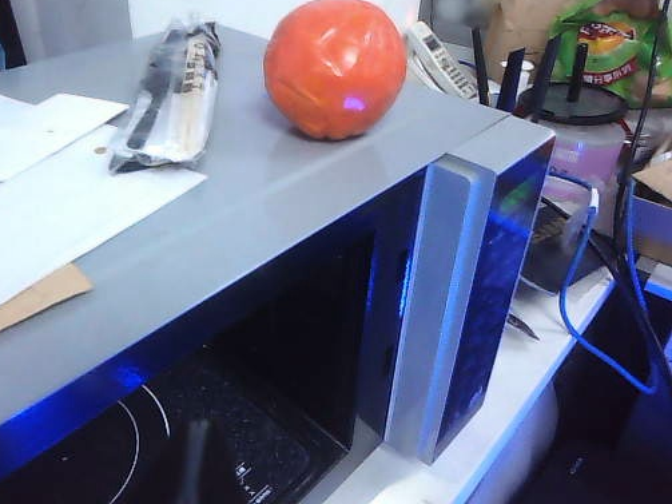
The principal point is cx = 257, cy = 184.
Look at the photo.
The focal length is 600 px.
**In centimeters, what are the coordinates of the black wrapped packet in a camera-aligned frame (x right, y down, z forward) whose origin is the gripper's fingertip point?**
(-4.0, -9.0, 26.3)

